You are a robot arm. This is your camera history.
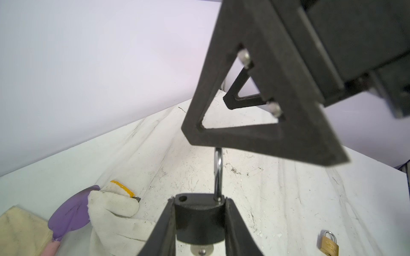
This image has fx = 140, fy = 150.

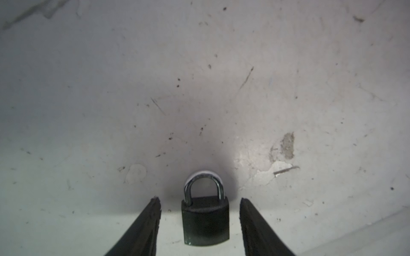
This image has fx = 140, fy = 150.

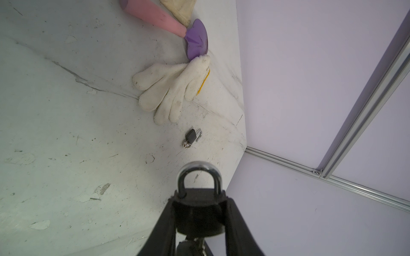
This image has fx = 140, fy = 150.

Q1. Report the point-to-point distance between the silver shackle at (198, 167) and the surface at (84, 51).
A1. That's roughly 0.191 metres.

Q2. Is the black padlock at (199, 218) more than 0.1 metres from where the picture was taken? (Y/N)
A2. N

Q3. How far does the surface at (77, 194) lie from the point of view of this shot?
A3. 0.200 metres.

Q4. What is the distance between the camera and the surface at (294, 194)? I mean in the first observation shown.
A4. Approximately 0.343 metres.

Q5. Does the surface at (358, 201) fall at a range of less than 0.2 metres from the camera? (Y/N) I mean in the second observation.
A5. Y

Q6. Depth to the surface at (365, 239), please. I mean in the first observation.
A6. Maybe 0.277 metres.

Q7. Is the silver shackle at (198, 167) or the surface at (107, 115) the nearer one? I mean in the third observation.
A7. That's the silver shackle at (198, 167).

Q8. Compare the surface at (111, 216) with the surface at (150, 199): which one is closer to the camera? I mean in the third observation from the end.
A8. The surface at (111, 216) is closer.

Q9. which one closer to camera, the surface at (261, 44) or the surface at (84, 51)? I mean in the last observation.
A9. The surface at (84, 51), by the look of it.

